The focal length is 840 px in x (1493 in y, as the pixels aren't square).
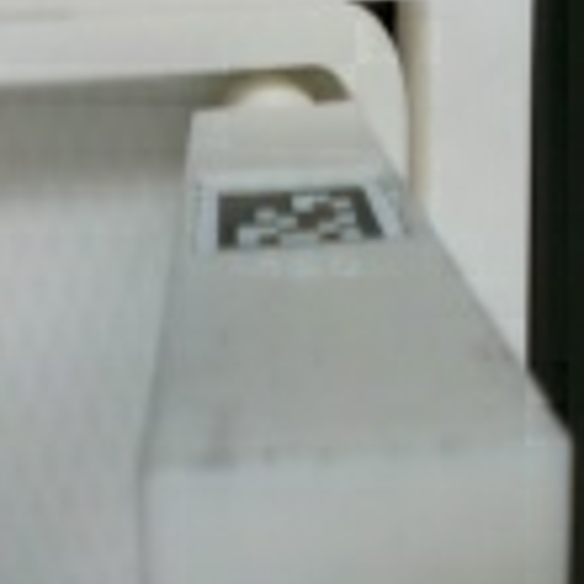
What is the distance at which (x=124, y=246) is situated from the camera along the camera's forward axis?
0.187 meters

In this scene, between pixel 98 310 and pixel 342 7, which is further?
pixel 98 310

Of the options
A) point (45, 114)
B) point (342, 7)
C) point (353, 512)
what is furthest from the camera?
point (45, 114)

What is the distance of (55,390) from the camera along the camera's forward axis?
18.9 cm

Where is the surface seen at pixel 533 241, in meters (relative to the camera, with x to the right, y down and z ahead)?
(0.057, -0.007, 0.198)

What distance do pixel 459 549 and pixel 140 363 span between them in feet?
0.449

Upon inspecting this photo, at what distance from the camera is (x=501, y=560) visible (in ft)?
0.205

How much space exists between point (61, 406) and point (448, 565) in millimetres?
143

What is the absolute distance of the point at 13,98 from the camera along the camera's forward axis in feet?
0.591

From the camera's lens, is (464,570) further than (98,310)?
No

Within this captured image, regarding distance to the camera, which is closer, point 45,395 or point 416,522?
point 416,522

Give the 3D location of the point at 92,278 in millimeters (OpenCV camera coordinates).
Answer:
(-45, -2, 187)

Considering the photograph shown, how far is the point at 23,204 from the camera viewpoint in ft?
0.601

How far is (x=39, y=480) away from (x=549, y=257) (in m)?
0.122

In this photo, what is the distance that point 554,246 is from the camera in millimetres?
198

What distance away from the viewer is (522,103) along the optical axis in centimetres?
16.4

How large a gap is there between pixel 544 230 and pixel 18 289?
0.396 ft

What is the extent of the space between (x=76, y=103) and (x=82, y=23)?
1.13 inches

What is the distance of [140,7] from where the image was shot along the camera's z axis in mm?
155

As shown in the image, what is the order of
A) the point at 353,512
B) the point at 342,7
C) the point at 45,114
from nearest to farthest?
1. the point at 353,512
2. the point at 342,7
3. the point at 45,114

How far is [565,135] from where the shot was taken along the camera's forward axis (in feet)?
0.640

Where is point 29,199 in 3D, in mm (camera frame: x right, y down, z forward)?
(-58, -12, 183)
